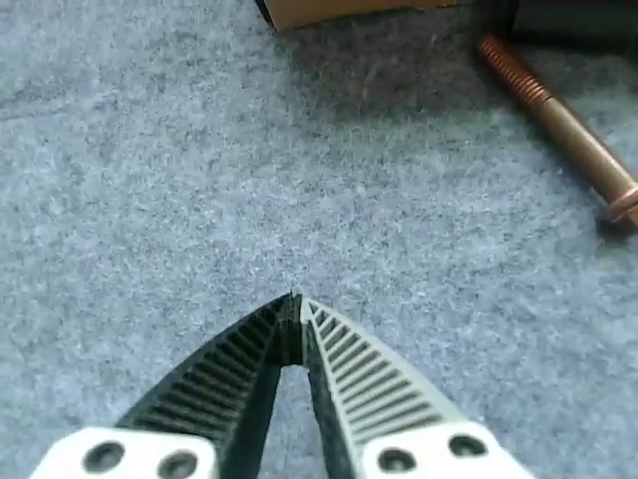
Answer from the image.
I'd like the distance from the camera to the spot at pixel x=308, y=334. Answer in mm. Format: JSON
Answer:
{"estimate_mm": 114}
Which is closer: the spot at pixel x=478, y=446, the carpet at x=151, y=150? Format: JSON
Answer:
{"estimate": "spot at pixel x=478, y=446"}
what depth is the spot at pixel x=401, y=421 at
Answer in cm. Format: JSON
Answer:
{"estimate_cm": 8.1}
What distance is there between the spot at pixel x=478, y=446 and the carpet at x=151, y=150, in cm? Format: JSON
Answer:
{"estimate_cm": 12.8}
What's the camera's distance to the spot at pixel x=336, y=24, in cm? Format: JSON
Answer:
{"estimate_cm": 14.9}
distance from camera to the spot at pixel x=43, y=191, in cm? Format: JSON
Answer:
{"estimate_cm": 15.3}
